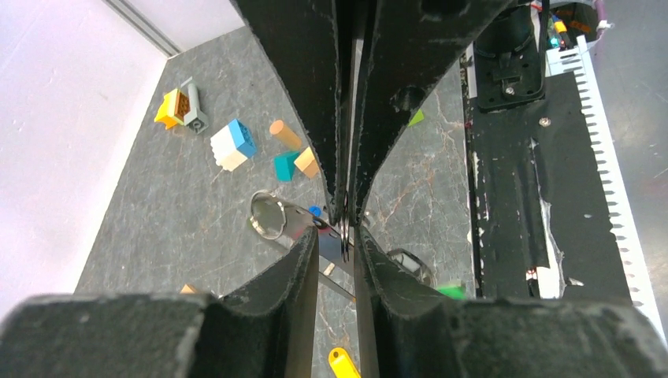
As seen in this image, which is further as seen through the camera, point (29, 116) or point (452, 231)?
point (29, 116)

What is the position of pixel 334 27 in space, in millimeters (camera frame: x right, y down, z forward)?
(-1, -33, 69)

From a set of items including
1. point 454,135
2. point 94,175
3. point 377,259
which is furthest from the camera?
point 94,175

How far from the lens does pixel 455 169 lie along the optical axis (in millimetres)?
390

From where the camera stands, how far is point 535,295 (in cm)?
30.5

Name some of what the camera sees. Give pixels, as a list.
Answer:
- ring [344, 236]

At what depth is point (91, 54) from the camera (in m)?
0.725

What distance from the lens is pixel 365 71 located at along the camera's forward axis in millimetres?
81

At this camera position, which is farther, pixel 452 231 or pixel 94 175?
pixel 94 175

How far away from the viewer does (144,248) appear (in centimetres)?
58.4

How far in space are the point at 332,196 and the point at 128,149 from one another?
0.786m

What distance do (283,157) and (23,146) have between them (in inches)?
19.80

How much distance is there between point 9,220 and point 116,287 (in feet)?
0.720

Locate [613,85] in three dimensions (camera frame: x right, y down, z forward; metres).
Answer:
(0.284, -0.109, 0.349)

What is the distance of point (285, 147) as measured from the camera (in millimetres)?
531

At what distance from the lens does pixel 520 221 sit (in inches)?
13.25

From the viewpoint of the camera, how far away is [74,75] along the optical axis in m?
0.690

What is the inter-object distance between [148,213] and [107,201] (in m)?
0.155
